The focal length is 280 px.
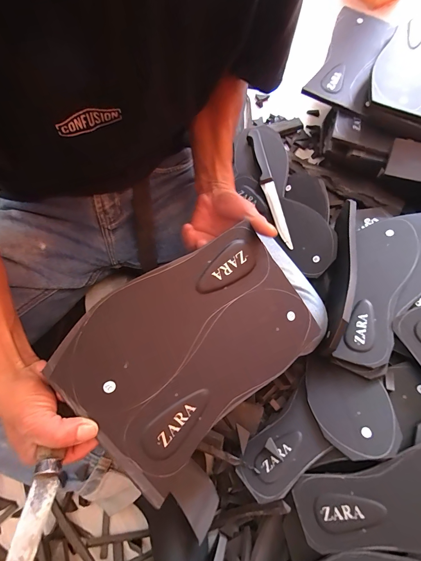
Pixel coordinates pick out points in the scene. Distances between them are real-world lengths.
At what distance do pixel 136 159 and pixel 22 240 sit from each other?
0.730ft

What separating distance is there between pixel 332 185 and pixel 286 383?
40.5 centimetres

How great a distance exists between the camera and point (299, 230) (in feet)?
1.605

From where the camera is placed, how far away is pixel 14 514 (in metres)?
0.423

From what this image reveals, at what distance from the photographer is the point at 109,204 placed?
15.35 inches

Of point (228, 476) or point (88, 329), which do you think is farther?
point (228, 476)

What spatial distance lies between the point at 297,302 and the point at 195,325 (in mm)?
132

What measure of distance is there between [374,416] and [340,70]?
614 mm

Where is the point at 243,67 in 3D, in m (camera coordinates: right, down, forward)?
(0.038, -0.243, 0.317)

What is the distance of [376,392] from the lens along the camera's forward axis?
378mm

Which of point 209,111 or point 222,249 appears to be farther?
point 209,111

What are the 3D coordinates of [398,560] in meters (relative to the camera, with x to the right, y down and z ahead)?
(0.203, 0.303, 0.300)

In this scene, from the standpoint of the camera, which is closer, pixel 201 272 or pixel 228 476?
pixel 201 272

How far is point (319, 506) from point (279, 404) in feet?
0.417

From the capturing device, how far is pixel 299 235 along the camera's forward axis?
487 mm

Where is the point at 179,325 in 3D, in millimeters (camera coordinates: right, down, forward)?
(-32, 47, 289)

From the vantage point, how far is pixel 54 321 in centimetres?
44.0

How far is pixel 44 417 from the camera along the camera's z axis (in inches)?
9.47

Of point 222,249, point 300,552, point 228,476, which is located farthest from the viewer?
point 228,476

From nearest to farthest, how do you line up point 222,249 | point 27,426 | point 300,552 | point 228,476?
point 27,426
point 222,249
point 300,552
point 228,476

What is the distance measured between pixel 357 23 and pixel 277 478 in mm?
858

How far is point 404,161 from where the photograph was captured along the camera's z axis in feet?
1.548

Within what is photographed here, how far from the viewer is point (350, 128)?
513 mm
